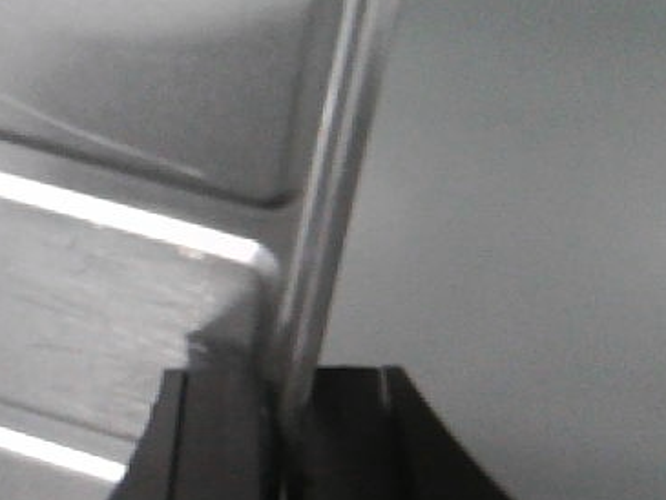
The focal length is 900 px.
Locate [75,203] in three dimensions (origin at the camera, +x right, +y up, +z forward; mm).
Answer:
(-41, 7, 140)

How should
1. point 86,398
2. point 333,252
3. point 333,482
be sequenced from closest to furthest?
point 333,482 < point 333,252 < point 86,398

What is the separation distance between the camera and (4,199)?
0.142m

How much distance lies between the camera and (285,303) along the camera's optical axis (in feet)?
0.394

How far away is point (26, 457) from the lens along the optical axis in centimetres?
16.6

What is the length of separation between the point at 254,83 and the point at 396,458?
53mm

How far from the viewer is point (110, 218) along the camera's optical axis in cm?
14.0

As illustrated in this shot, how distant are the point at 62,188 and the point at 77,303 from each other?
2.2 centimetres

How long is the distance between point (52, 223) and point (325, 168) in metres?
0.054

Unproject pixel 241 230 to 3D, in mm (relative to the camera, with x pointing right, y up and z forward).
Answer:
(-13, 3, 132)

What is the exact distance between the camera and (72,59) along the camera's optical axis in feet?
0.412

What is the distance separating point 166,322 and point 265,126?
41 millimetres

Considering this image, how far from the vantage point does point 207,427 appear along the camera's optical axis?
9.9cm

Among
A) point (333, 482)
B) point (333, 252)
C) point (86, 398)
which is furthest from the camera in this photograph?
point (86, 398)

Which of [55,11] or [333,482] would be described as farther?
[55,11]

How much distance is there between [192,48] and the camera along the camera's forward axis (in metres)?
0.119

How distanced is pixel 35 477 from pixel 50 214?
5.2 cm

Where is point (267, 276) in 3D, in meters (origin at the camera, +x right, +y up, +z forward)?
(-0.009, -0.004, 0.130)

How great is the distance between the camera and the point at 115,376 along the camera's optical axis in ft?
0.496

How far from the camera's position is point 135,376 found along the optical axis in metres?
0.149

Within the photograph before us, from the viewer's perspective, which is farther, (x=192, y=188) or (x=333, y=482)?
(x=192, y=188)

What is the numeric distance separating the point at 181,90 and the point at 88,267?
0.040m

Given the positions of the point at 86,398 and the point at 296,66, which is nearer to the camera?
the point at 296,66
